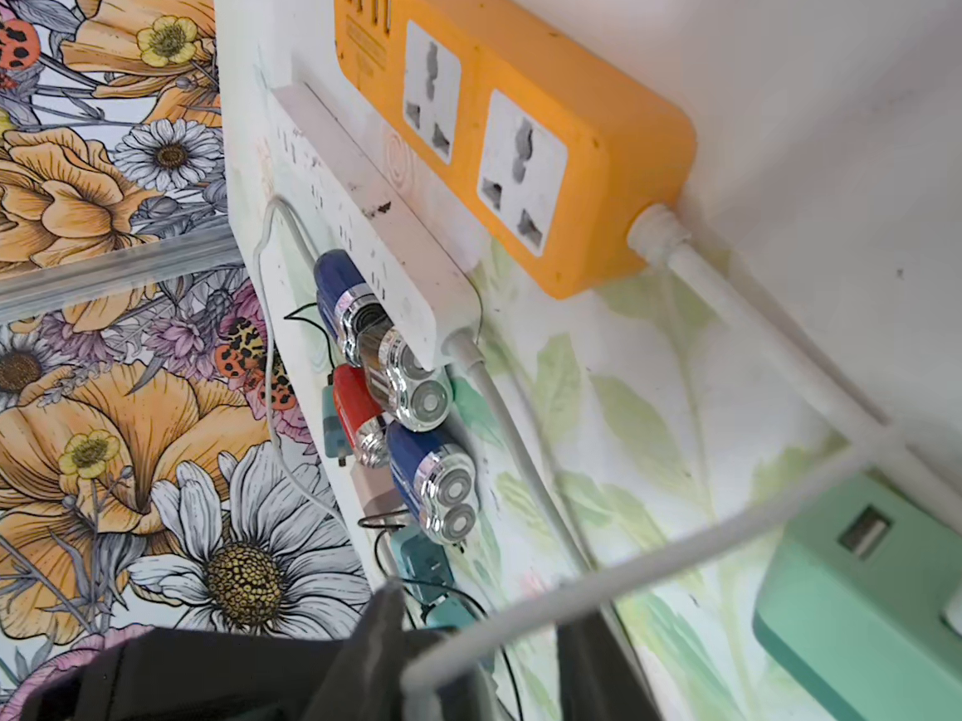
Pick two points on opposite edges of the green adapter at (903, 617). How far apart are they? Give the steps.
Real span ≈ 4.7 cm
Opposite edges: (837, 718), (958, 536)
Span in the image = √((958 - 837)² + (718 - 536)²) = 219 px
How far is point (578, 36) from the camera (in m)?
0.162
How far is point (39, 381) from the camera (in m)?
0.721
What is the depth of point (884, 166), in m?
0.108
